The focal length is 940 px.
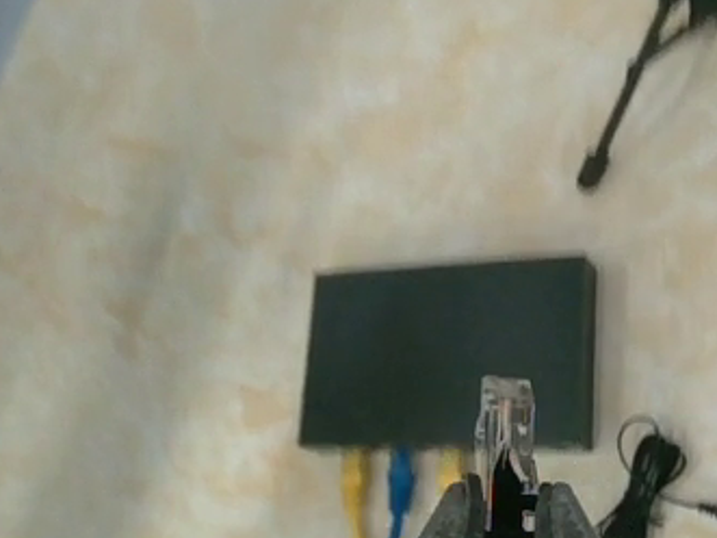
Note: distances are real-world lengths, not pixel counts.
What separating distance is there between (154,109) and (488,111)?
0.247 meters

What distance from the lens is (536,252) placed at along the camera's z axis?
513mm

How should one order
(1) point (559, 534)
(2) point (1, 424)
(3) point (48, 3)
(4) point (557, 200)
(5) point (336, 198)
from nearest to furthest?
(1) point (559, 534), (4) point (557, 200), (5) point (336, 198), (2) point (1, 424), (3) point (48, 3)

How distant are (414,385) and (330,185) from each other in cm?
15.6

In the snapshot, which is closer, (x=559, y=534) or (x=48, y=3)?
(x=559, y=534)

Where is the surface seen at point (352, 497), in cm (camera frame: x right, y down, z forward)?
(-0.3, 12.3, 50.5)

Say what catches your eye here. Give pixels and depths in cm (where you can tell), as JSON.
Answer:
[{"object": "switch", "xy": [445, 352], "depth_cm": 49.2}, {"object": "plug", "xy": [505, 417]}]

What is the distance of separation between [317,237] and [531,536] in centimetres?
47.3

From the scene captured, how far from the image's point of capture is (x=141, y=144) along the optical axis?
68.0 centimetres

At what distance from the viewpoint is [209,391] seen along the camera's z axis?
0.589 metres

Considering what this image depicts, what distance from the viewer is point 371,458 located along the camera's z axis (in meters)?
0.517

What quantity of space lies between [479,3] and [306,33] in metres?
0.121

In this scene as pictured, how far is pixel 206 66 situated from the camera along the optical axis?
2.213 ft

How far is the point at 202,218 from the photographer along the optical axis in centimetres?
63.5

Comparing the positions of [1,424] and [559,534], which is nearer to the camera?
[559,534]

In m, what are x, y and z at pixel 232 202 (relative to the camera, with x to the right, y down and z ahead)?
(-0.076, -0.040, 0.626)

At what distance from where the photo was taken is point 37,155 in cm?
72.5

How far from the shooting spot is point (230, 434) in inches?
22.52
